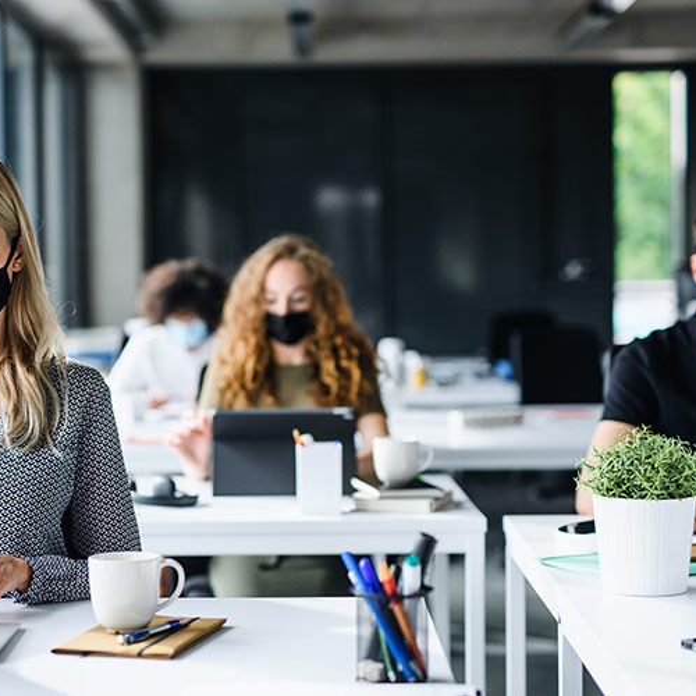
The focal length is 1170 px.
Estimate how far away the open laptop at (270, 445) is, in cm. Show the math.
Edges: (211, 455), (355, 453)
Real span ≈ 32.3 cm
Span in pixels = √((355 − 211)² + (455 − 453)²) = 144 px
Distance from the camera = focal length × real span ÷ span in pixels = 1170 × 32.3 ÷ 144 = 262.4 cm
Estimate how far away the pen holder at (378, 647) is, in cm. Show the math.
Edges: (398, 594), (397, 682)
Real span ≈ 10.0 cm
Span in pixels = √((398 − 397)² + (682 − 594)²) = 88 px
Distance from the camera = focal length × real span ÷ span in pixels = 1170 × 10.0 ÷ 88 = 133.0 cm
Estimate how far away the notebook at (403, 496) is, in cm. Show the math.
Edges: (351, 496), (453, 497)
Real span ≈ 21.6 cm
Span in pixels = √((453 − 351)² + (497 − 496)²) = 102 px
Distance from the camera = focal length × real span ÷ span in pixels = 1170 × 21.6 ÷ 102 = 247.8 cm
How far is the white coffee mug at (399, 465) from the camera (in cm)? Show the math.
Edges: (372, 459), (433, 459)
Real span ≈ 13.7 cm
Span in pixels = 433 − 372 = 61 px
Distance from the camera = focal length × real span ÷ span in pixels = 1170 × 13.7 ÷ 61 = 262.8 cm
